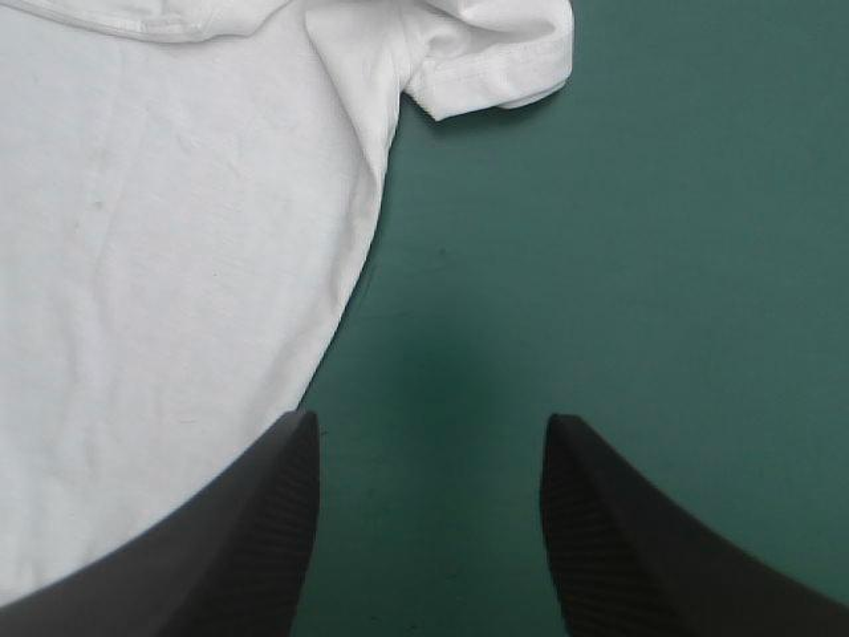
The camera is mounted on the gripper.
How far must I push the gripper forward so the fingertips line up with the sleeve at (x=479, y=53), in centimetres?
22.3 centimetres.
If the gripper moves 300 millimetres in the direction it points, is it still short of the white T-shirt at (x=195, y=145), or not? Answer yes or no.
No.
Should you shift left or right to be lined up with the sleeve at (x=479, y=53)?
Right.
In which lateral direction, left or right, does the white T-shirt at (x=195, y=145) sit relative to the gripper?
Left.
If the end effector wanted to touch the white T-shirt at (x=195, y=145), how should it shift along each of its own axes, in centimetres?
Left by 11.4 centimetres, then up by 2.4 centimetres, then forward by 22.5 centimetres.
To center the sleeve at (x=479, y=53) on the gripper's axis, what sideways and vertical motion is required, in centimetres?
Right by 2.4 centimetres, then up by 6.7 centimetres.
